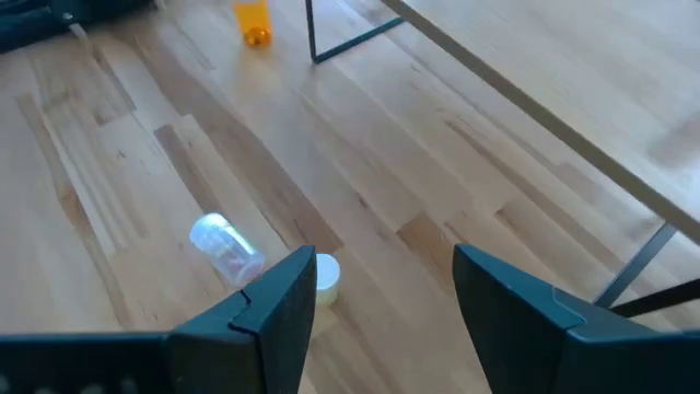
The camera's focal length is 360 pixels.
Getting the fingertips onto the white cap @ (326, 263) requires moving 1 inch to the left, 3 inches down and 5 inches forward.
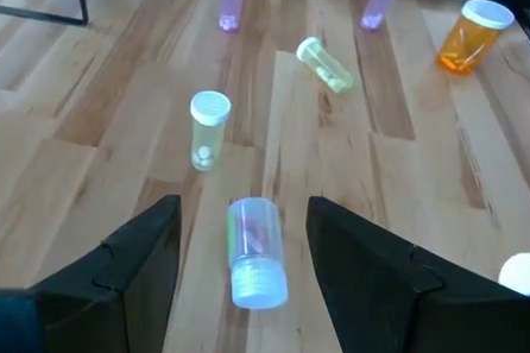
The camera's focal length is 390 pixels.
Getting the fingertips onto the yellow-green bottle @ (313, 55) requires moving 3 inches to the right, 0 inches up and 12 inches forward.
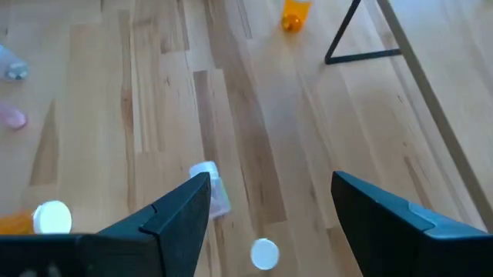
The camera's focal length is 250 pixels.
Getting the fingertips onto the yellow bottle @ (295, 15) requires moving 2 inches to the right, 4 inches up and 13 inches forward.
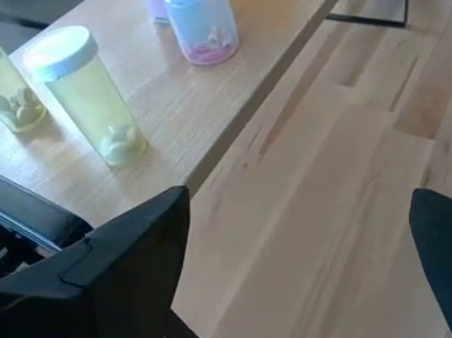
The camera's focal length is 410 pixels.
Getting the fingertips onto the white cap @ (62, 51) requires moving 3 inches to the left, 1 inch up and 2 inches forward.
